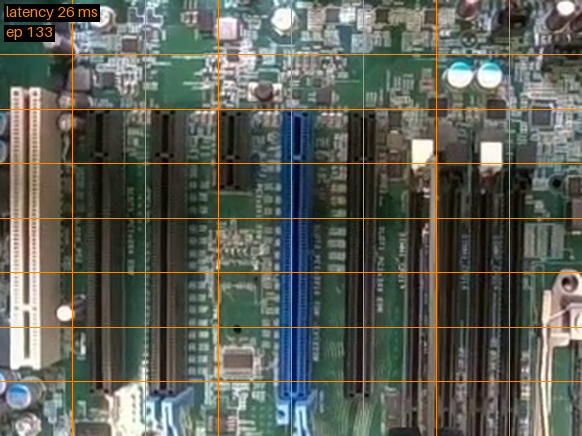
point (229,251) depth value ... 8.8 in
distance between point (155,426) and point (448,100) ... 5.6 in
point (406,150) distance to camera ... 8.5 in
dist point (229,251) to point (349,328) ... 1.8 in
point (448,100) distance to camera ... 8.4 in
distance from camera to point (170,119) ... 8.4 in
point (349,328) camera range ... 8.3 in
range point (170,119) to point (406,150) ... 2.9 in
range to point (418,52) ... 8.5 in
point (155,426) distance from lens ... 8.9 in
